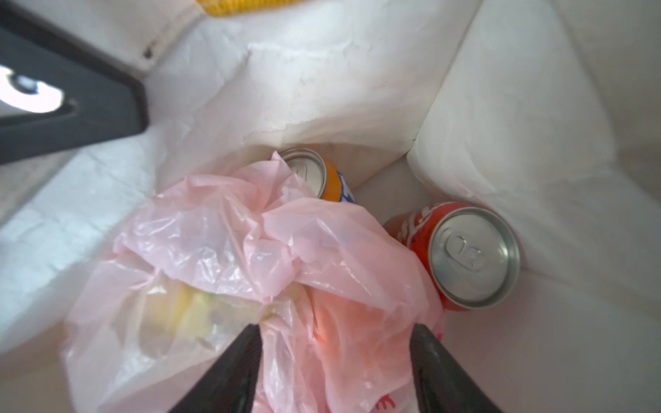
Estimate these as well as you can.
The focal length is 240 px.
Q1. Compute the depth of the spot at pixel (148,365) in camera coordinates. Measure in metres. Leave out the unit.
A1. 0.101

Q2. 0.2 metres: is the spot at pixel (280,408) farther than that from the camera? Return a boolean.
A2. false

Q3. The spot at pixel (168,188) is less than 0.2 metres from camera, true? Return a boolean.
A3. true

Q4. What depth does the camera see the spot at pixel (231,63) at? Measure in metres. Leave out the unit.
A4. 0.089

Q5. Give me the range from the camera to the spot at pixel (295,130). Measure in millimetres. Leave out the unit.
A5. 138

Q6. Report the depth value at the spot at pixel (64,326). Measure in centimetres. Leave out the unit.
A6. 11.5

